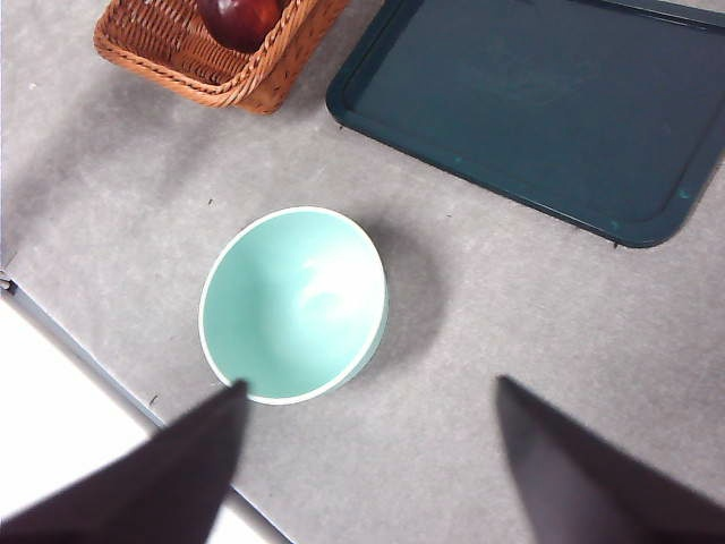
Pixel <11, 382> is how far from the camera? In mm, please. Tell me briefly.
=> 420 millimetres from the camera.
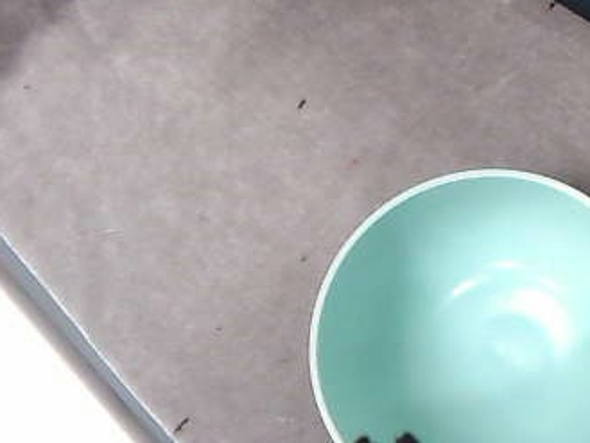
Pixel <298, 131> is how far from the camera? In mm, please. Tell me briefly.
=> 384 millimetres from the camera.
